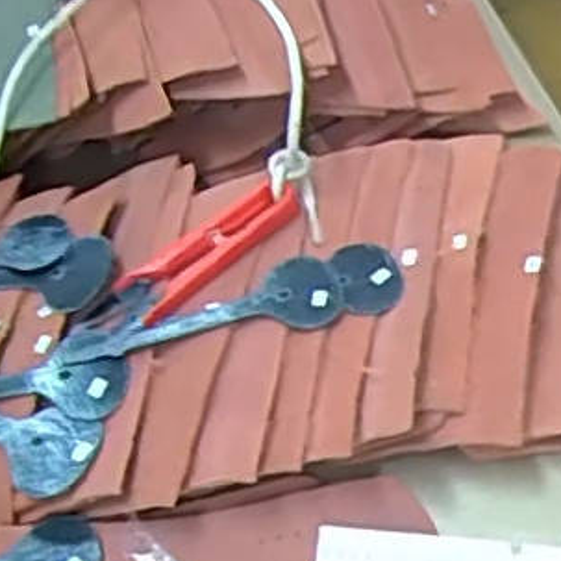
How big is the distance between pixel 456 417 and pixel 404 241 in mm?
78

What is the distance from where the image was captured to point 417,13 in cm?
55.1

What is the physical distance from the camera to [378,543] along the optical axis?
38.7 cm

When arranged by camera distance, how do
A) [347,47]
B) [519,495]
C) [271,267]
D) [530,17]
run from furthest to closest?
1. [530,17]
2. [347,47]
3. [271,267]
4. [519,495]

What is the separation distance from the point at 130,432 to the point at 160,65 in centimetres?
16.8

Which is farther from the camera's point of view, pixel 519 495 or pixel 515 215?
pixel 515 215

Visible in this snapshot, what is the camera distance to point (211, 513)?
0.41 m

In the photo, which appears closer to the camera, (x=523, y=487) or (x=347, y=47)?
(x=523, y=487)

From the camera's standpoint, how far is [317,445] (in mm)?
393

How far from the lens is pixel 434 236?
450 mm

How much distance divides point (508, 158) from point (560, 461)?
14.5cm

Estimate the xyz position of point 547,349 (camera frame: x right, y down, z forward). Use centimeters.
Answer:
(10.0, 2.6, 42.2)

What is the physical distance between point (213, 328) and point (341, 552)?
3.94 inches

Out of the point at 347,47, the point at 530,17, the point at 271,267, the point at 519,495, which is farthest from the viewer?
the point at 530,17

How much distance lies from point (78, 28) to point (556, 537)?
30.5cm

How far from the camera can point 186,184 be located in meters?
0.50

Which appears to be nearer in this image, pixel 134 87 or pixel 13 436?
pixel 13 436

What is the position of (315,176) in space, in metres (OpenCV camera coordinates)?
(0.015, -0.044, 0.476)

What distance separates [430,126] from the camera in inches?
20.14

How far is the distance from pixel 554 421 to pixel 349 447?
7.5 cm

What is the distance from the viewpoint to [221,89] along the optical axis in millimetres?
488

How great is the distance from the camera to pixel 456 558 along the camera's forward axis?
1.259ft

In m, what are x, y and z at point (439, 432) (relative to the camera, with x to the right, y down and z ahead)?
(0.057, 0.055, 0.407)
